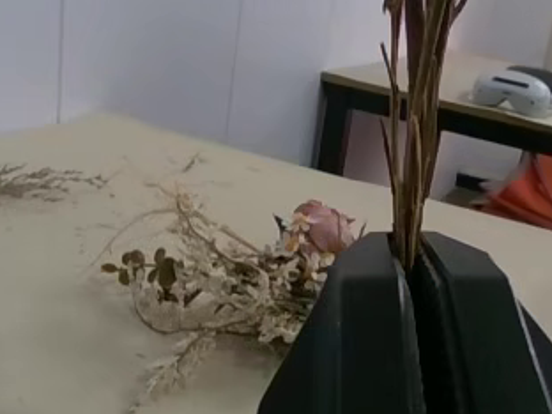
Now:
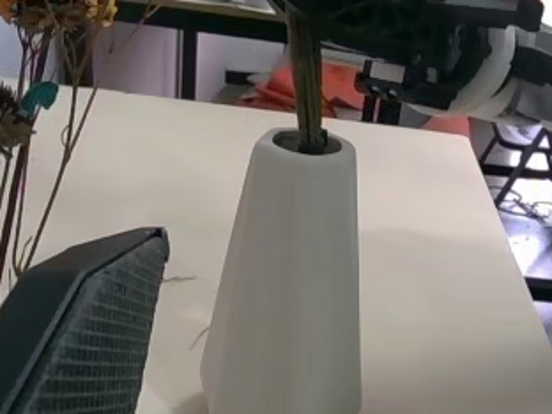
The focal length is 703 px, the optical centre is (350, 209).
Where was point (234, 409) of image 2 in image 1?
out of view
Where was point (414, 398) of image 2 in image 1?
out of view
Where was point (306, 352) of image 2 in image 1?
out of view
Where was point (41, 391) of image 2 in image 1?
on the gripper
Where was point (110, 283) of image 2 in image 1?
on the gripper
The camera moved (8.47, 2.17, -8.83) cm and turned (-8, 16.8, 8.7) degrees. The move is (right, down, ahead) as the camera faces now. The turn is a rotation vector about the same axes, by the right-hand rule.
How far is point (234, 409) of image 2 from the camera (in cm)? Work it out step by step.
In image 1: out of view, so can't triangulate
Estimated depth ~ 32.9 cm
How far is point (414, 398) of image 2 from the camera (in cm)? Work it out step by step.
In image 1: out of view, so can't triangulate
Estimated depth ~ 38.8 cm
